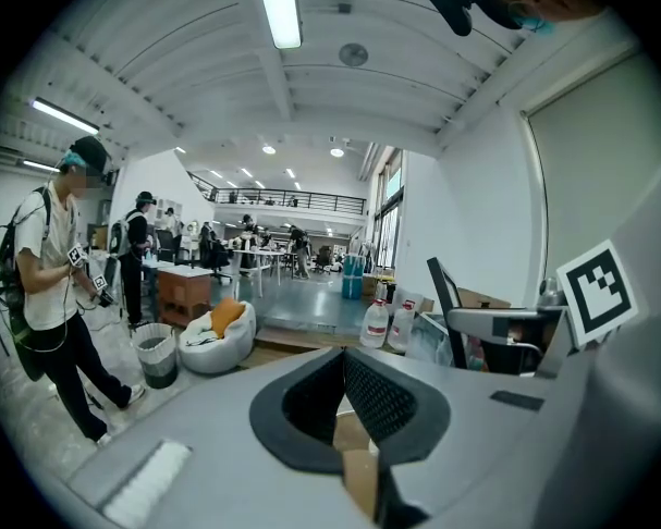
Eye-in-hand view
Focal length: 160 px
Find the distance between pixel x=313, y=296 and the camera. Report lengths in meters.
3.07 m
Out of pixel x=347, y=246 and pixel x=429, y=235, which one is the farther away?
pixel x=347, y=246
depth of pixel x=293, y=317 relative to pixel x=485, y=323, how much more
Report lengths in meters.
1.91 m
camera to pixel x=301, y=193 distance pls
Report lengths in meters.
7.25 m
Say the depth of pixel x=236, y=179. Report lengths in meters.
7.03 m
